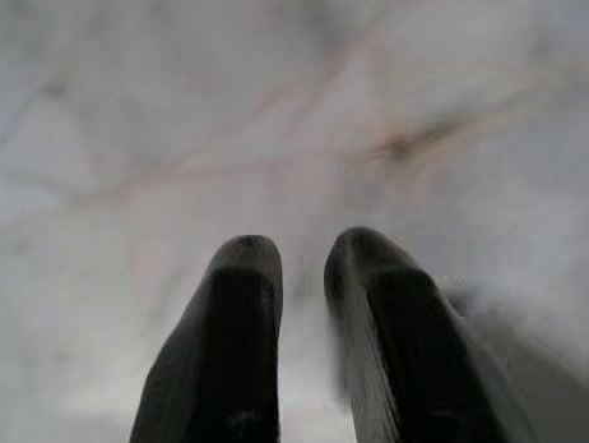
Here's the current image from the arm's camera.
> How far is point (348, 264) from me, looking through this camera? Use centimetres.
8.2 centimeters
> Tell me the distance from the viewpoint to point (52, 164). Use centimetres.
77.7 centimeters
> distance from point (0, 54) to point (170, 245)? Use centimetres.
42.0 centimeters
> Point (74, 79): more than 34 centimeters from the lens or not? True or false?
true
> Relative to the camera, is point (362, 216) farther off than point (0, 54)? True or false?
false
